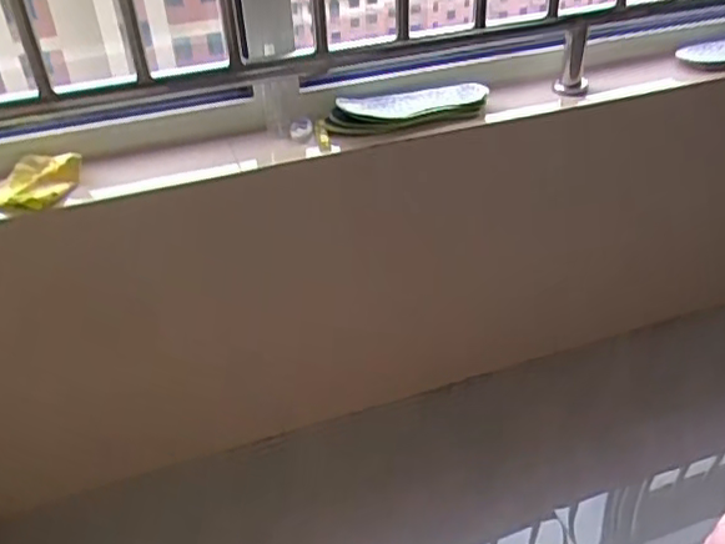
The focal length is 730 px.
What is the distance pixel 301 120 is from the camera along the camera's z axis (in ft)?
3.681

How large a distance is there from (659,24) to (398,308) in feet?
2.574

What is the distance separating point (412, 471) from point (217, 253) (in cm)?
68.4

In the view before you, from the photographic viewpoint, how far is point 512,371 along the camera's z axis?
1496 millimetres

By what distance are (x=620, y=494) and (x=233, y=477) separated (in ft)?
3.633

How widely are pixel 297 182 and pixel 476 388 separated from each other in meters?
0.610

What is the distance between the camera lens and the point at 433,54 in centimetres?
117.3

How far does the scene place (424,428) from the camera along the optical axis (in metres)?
1.520

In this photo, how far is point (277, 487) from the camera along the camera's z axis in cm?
150.8

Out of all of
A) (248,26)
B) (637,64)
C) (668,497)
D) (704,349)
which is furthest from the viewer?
(668,497)

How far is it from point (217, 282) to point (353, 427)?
1.297 feet

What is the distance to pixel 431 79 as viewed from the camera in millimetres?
1244

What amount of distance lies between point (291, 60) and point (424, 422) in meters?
0.793

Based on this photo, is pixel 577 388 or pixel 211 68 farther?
pixel 577 388

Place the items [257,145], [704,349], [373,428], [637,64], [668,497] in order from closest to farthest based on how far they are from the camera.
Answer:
1. [257,145]
2. [637,64]
3. [373,428]
4. [704,349]
5. [668,497]

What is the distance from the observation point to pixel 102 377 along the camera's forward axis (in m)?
1.400

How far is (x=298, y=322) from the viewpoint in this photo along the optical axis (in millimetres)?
1601

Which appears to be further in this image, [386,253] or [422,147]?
[386,253]

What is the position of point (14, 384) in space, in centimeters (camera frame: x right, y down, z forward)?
(-59.1, 19.2, 125.0)

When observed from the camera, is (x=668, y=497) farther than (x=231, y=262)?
Yes

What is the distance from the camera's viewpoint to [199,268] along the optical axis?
130.4 centimetres

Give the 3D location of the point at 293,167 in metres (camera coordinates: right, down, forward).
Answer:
(-0.103, -0.157, 1.104)

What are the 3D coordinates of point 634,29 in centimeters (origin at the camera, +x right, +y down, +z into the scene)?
(45.4, -40.5, 121.2)
